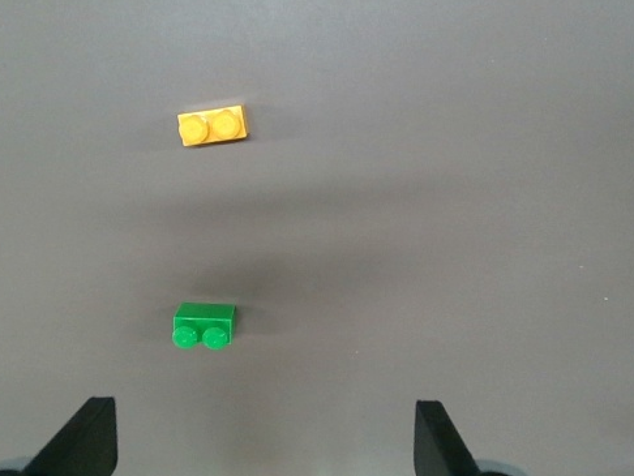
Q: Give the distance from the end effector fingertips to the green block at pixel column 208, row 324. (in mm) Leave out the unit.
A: 386
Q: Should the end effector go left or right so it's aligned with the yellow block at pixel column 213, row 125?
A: left
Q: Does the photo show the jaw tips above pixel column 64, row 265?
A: no
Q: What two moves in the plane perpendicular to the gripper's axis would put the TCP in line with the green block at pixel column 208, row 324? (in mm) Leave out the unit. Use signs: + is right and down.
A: -88, 81
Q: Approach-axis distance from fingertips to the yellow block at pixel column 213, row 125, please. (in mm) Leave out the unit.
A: 330
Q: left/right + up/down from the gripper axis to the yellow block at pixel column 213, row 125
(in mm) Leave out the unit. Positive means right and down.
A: -73, -123
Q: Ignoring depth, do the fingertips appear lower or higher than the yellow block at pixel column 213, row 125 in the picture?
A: lower
